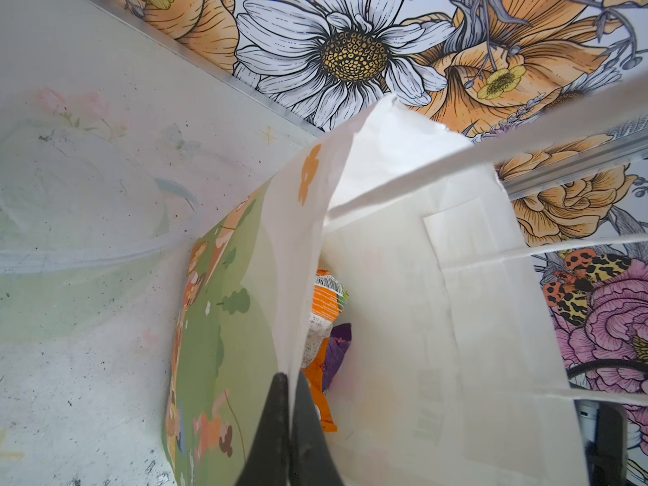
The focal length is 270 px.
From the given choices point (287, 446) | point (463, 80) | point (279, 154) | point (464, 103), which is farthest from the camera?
point (464, 103)

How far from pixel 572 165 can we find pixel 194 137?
2.642 ft

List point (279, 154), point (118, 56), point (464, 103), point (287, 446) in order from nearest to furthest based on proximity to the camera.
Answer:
point (287, 446) < point (118, 56) < point (279, 154) < point (464, 103)

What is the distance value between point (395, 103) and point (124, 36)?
1.261ft

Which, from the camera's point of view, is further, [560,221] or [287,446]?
[560,221]

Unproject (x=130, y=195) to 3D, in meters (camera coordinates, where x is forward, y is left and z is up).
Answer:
(0.271, 0.211, 0.048)

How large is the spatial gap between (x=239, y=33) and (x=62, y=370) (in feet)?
1.416

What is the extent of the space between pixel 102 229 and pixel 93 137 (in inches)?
3.76

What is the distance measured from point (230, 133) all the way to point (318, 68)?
179mm

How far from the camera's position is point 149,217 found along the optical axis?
28.0cm

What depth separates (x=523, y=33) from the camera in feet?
1.359

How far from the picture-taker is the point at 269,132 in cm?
43.6

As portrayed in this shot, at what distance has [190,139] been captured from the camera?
33.6 cm

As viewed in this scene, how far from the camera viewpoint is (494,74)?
472 mm

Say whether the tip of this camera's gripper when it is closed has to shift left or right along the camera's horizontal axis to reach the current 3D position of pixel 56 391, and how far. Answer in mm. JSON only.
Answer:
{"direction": "left", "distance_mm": 208}

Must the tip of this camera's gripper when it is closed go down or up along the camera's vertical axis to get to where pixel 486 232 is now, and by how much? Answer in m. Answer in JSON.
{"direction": "up", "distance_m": 0.055}

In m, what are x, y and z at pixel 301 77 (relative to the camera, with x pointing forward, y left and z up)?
(0.447, 0.040, 0.259)

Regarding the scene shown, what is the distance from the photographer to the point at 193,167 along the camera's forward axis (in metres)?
0.330

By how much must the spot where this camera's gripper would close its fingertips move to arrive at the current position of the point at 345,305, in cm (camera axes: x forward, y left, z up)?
(18.1, -3.2, -0.9)

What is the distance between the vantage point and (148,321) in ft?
0.845

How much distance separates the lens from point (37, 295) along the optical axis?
0.204m

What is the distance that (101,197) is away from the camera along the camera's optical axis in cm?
25.2

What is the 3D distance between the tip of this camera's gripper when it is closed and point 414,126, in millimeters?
121

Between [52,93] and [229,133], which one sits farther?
[229,133]

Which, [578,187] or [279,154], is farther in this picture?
[578,187]

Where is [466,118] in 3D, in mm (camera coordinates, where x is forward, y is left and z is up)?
(555, -268, 225)

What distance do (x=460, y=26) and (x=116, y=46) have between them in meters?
0.455
